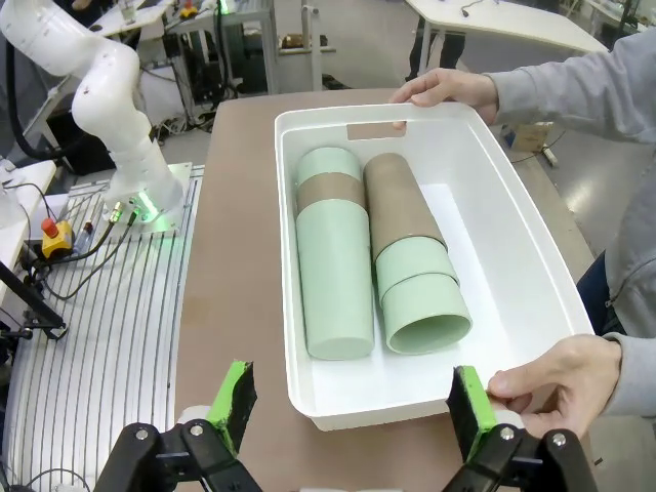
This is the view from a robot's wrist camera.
(1) Determine whether the surface at x=298, y=54 is positioned at a distance of less than 540cm from the camera. Yes or no?
Solution: yes
(2) Please estimate how far the surface at x=298, y=54 lies from the surface at x=29, y=300. Answer in cm.
Solution: 311
(3) Please report the distance between the lens and the surface at x=191, y=112. Answer in cm.
Solution: 223
(4) How far from the camera would you say the surface at x=385, y=24 is in cm?
Solution: 344
